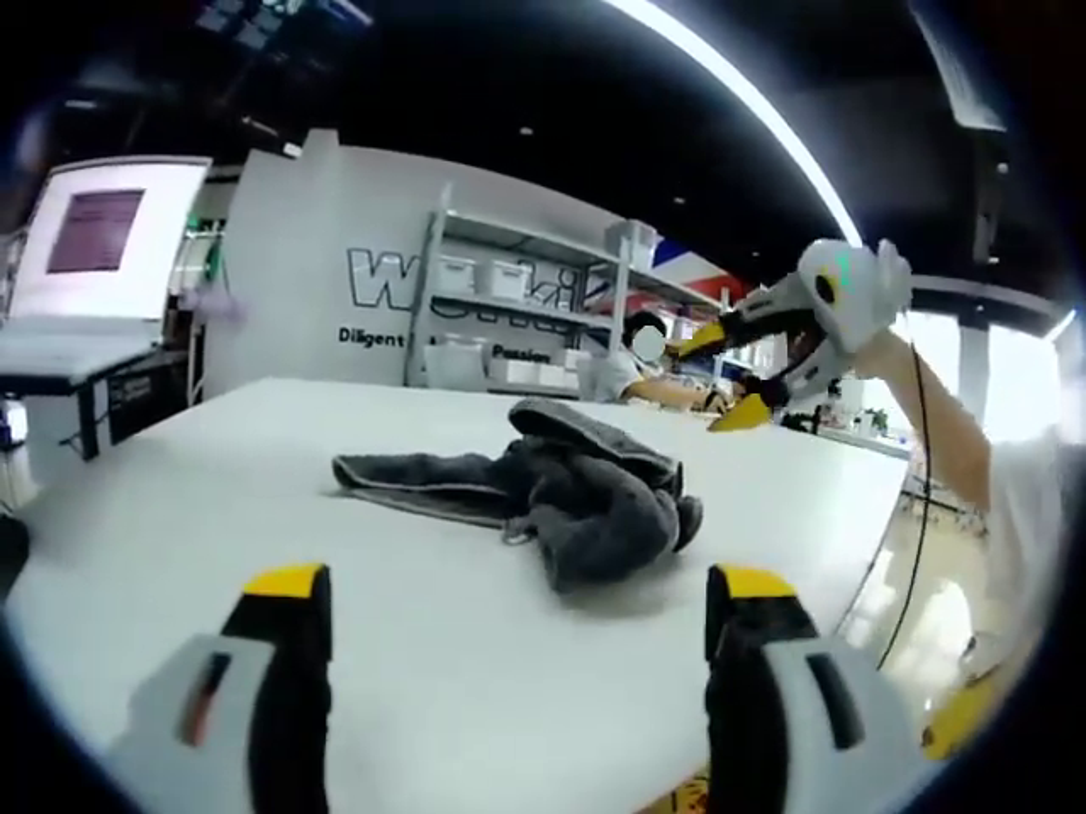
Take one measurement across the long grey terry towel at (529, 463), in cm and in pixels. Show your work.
Actual size ≈ 12.4 cm
Opposite edges: (500, 527), (558, 402)
Size in pixels = sqrt((558 - 500)^2 + (527 - 402)^2) = 138 px
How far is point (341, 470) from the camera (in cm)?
31.4
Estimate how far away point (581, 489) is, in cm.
28.2
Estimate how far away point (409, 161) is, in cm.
231.9
